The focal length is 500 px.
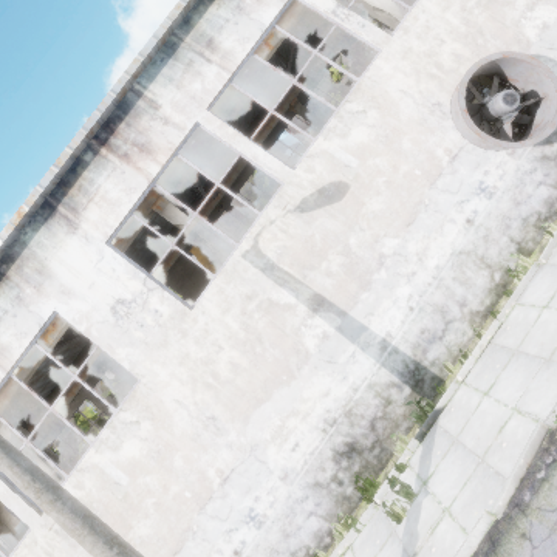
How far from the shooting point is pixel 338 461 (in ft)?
39.3

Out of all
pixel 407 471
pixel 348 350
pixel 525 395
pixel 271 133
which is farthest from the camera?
pixel 271 133

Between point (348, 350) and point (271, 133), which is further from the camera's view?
point (271, 133)

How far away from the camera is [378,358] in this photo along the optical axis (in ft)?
39.3

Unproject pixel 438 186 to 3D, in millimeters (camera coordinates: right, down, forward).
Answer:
(3616, -2229, 12006)

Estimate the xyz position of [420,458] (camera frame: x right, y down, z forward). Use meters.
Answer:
(2.66, 3.43, 11.05)

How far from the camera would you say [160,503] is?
461 inches

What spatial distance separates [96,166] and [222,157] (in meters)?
18.1

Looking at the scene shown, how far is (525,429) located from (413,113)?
6.92 meters

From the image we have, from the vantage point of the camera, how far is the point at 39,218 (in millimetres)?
11300

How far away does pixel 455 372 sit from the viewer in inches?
470

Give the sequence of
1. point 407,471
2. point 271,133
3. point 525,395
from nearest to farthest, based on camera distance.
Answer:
point 525,395
point 407,471
point 271,133

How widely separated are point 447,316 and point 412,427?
8.40 feet

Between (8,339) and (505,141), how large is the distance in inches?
480

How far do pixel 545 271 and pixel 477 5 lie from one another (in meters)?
6.47

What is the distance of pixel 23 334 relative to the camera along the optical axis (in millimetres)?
11355

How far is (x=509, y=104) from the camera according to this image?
37.4 feet

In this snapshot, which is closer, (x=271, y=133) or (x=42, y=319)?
(x=42, y=319)

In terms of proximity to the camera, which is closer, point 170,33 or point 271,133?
point 170,33

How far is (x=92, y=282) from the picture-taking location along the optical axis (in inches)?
451

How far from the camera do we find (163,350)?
38.1 ft

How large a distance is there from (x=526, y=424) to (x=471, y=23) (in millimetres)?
8930

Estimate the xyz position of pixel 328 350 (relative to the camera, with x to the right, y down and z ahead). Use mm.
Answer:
(1023, 1522, 11904)
